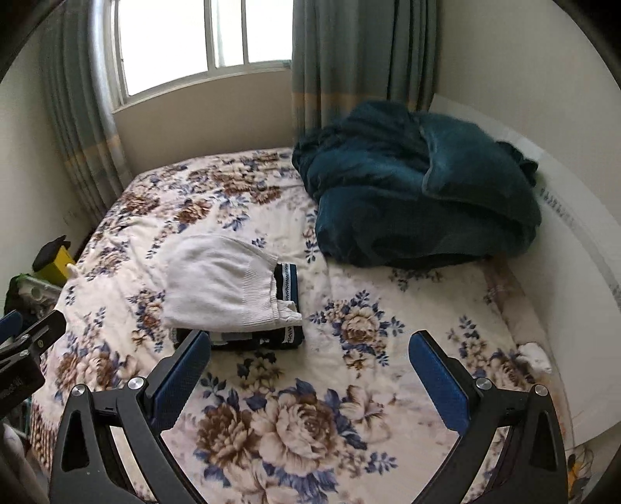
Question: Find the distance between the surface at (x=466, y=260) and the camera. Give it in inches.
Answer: Its depth is about 25.2 in.

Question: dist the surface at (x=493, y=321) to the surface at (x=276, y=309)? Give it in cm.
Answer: 60.5 cm

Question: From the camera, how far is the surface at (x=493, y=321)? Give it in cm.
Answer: About 52.1 cm.

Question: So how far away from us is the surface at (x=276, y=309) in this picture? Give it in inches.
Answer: Around 17.9 in.

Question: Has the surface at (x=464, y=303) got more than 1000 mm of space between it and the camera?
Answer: Nope.

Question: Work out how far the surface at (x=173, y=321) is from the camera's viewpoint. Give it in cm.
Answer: Roughly 38.1 cm from the viewpoint.

